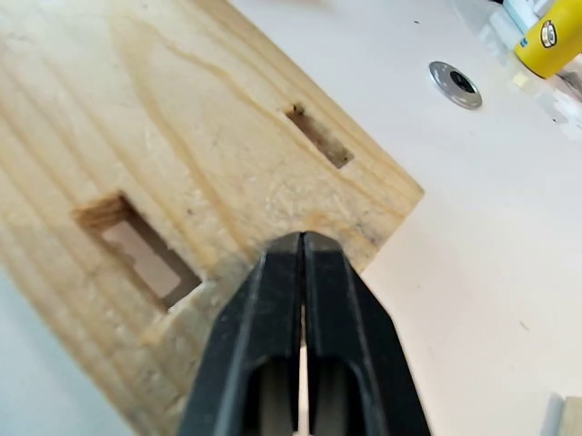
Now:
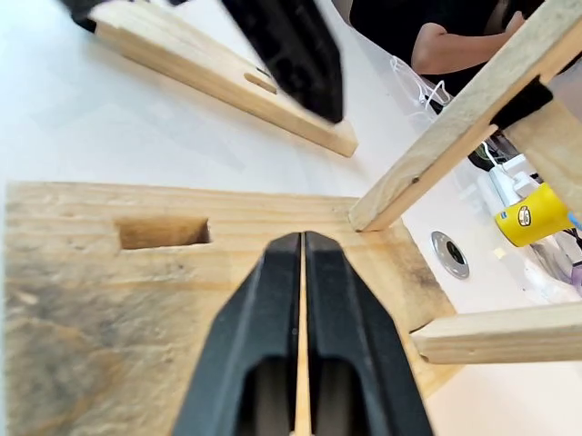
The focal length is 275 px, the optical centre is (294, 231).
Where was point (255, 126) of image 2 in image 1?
out of view
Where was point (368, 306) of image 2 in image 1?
on the gripper
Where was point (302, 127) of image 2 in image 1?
out of view
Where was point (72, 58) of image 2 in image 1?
out of view
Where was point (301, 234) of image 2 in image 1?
on the gripper
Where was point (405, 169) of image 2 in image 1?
out of view
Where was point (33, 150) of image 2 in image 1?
out of view
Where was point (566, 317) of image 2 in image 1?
out of view
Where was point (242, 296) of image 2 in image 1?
on the gripper
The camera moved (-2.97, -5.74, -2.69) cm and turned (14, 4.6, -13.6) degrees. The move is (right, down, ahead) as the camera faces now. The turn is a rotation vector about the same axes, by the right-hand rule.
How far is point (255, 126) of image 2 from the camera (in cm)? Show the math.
In image 1: out of view, so can't triangulate
Depth ≈ 23.6 cm
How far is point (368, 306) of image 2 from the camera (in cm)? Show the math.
In image 1: it moves with the camera, so can't triangulate
Depth ≈ 6.6 cm
